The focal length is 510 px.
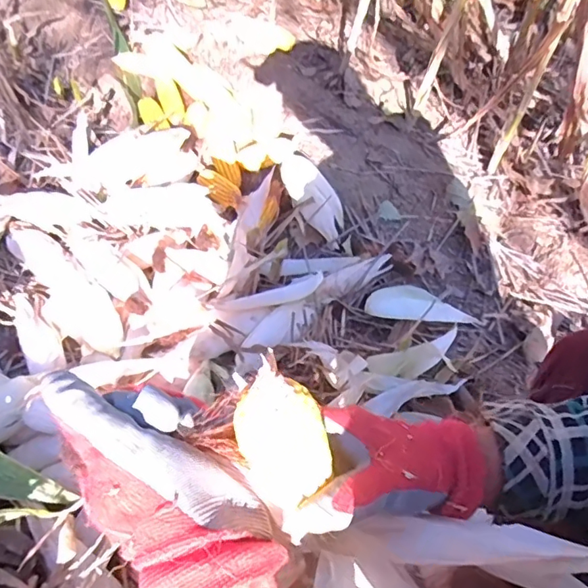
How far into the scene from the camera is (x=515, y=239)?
1.004 meters

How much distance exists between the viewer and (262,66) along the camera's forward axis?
1244mm

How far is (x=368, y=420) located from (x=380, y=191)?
76.0cm

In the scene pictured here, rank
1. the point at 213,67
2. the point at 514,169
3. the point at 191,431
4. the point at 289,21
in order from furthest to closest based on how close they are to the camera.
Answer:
the point at 289,21, the point at 213,67, the point at 514,169, the point at 191,431

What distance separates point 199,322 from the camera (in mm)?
790

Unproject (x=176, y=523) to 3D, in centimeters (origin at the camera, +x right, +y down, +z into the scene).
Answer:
(-5.1, 10.0, 22.1)

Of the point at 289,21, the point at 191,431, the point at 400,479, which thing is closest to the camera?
the point at 191,431

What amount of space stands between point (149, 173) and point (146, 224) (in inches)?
4.71

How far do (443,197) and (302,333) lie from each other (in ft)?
1.726

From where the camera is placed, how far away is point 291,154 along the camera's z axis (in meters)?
1.033

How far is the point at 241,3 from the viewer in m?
1.505

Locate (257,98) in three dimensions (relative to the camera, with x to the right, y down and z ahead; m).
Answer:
(-0.084, -0.449, 1.165)

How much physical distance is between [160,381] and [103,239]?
0.278 meters

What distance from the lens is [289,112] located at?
1.161 meters

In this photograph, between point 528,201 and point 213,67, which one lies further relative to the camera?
point 213,67

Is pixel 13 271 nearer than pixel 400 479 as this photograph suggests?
No

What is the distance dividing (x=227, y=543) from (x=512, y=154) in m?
1.127

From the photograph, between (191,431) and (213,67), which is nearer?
(191,431)

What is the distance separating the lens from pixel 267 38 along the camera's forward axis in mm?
1318

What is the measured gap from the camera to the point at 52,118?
1110 millimetres

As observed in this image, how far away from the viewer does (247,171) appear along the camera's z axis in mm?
1050

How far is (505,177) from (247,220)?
593 millimetres

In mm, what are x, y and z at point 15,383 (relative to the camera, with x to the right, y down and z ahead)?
(-401, 128, 731)
